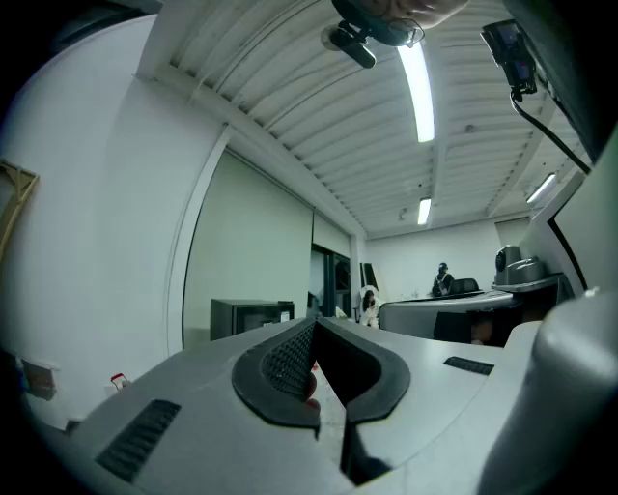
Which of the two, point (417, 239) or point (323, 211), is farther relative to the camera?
point (417, 239)

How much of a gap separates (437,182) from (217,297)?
3865 mm

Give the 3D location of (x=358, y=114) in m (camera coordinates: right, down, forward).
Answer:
(0.577, -1.623, 1.384)

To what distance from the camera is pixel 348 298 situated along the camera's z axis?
3.79 meters

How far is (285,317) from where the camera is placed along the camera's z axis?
0.87m

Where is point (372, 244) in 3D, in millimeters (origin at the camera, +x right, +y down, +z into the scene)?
(2013, -67, 4643)

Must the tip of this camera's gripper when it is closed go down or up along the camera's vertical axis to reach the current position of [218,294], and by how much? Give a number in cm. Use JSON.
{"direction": "down", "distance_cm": 41.2}

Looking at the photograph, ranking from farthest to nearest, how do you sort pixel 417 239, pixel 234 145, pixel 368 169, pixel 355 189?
pixel 417 239 > pixel 355 189 > pixel 368 169 > pixel 234 145

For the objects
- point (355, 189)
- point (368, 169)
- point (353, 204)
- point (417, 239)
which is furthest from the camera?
point (417, 239)

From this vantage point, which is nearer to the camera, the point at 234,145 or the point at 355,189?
the point at 234,145

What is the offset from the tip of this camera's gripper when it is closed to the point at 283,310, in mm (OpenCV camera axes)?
(-187, 356, 755)

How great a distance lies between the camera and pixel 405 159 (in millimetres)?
1925

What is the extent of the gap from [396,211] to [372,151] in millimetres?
2018

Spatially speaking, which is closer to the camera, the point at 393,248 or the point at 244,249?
the point at 244,249

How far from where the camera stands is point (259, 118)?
1469mm

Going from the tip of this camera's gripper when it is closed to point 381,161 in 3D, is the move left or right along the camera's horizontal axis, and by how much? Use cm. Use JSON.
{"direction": "right", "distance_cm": 114.7}

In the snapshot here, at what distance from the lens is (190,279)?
1036 millimetres

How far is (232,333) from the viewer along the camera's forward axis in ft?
1.99

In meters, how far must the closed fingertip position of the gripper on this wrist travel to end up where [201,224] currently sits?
1.53

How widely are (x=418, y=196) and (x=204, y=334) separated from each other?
13.897 ft

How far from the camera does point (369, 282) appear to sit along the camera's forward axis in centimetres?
387.1

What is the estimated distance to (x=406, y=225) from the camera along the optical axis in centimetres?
407.7

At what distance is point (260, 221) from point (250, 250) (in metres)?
0.41

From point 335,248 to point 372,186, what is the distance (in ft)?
5.28

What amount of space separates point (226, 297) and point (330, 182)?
2558mm

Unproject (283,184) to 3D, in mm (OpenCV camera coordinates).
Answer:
(-463, -1011, 2244)

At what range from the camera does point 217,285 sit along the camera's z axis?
123.4 cm
